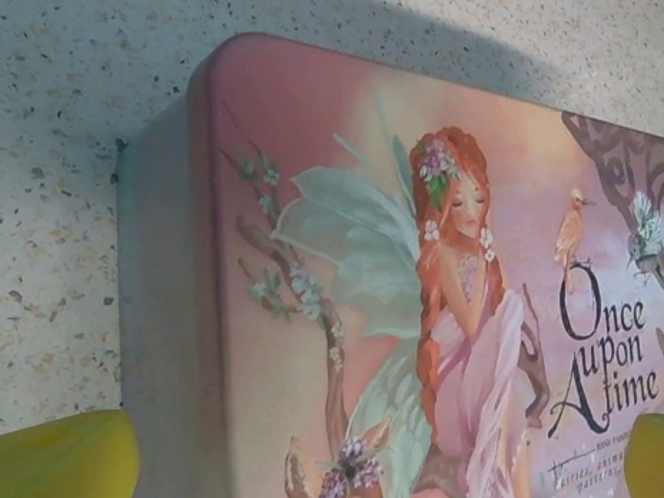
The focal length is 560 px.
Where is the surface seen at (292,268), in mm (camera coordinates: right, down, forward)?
(-8, 4, 124)

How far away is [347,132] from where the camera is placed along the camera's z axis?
0.14m

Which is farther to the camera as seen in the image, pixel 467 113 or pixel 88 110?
pixel 88 110

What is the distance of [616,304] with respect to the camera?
0.20m

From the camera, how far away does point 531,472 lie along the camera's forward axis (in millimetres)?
167

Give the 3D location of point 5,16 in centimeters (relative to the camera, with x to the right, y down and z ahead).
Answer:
(-10.0, -7.2, 17.6)

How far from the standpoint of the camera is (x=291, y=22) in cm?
23.5

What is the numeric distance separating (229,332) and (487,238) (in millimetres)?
85

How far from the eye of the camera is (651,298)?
8.60 inches

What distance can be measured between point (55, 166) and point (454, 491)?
6.04 inches

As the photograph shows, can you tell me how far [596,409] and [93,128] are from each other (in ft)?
0.64

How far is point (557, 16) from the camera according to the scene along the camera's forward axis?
13.96 inches

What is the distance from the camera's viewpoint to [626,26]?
0.41 m

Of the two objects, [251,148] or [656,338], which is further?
[656,338]

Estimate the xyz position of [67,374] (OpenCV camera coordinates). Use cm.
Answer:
(-8.1, 3.8, 17.7)

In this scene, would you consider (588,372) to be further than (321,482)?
Yes

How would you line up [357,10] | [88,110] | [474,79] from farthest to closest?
[474,79] > [357,10] > [88,110]

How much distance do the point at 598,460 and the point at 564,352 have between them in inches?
1.64

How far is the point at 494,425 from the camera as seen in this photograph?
6.26 inches

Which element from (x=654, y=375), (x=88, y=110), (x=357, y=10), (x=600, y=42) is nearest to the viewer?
(x=88, y=110)

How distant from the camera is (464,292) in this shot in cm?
15.6

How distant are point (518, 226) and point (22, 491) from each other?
5.74 inches

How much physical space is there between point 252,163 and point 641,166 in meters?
0.18
